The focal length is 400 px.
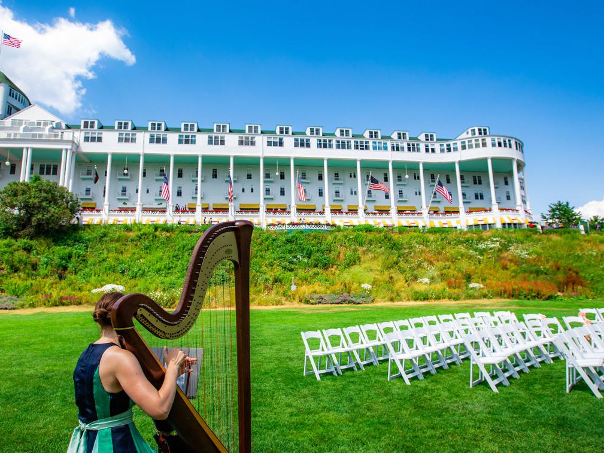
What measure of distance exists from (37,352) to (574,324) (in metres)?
16.0

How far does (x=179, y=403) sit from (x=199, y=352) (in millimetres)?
1606

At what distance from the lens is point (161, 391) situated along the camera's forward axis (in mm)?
2406

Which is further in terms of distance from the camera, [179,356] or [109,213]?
[109,213]

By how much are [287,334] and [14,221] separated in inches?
1011

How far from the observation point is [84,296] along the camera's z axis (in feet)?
69.4

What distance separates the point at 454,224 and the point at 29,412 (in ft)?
138

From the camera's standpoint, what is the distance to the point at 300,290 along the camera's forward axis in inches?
925

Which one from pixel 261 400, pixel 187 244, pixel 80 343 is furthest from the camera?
pixel 187 244

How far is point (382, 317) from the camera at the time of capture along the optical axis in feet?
52.5

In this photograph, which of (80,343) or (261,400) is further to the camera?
(80,343)

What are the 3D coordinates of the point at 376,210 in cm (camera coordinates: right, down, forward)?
(892, -192, 4758)

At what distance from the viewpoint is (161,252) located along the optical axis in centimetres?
2855

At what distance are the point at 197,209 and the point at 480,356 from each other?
34781 millimetres

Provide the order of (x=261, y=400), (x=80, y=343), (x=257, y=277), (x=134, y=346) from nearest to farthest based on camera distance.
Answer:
1. (x=134, y=346)
2. (x=261, y=400)
3. (x=80, y=343)
4. (x=257, y=277)

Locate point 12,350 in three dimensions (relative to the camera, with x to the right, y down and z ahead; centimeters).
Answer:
(-730, 313, 1024)

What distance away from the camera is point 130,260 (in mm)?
27120

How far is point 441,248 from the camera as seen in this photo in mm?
31392

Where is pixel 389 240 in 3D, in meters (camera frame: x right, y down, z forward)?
(7.26, 1.13, 32.94)

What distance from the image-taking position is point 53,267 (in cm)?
2517

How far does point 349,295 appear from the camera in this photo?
75.2 feet

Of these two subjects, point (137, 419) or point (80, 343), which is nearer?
point (137, 419)

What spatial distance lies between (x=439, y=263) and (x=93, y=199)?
121 feet
